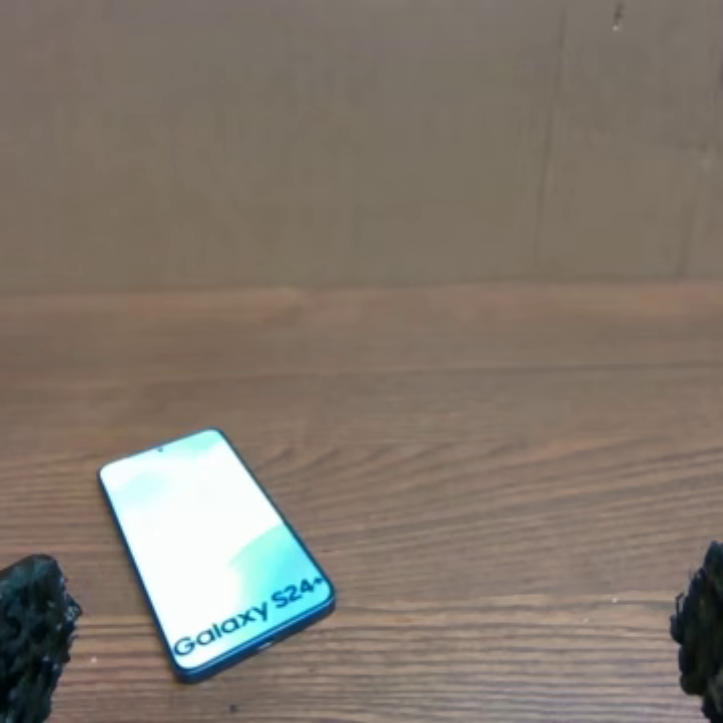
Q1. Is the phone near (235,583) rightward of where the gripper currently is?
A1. No

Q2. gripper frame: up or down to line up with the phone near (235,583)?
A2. Down

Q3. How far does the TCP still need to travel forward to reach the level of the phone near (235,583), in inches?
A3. Approximately 6.0 inches

